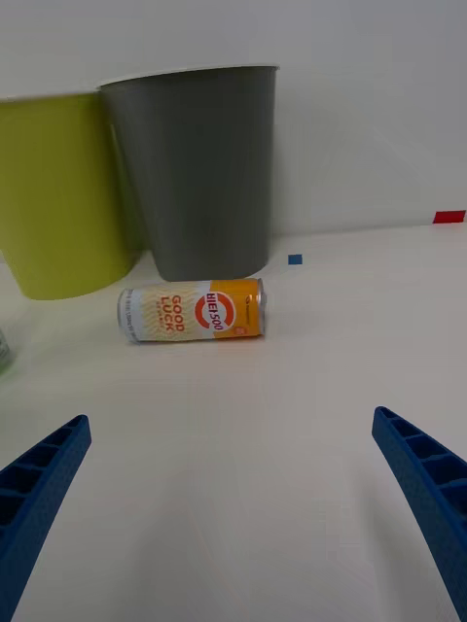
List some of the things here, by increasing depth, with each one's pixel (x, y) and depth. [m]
1. orange and white can: [183, 311], 0.340 m
2. dark gray bin: [196, 146], 0.390 m
3. yellow-green bin: [63, 234], 0.456 m
4. blue tape square: [293, 259], 0.523 m
5. red tape piece: [446, 217], 0.577 m

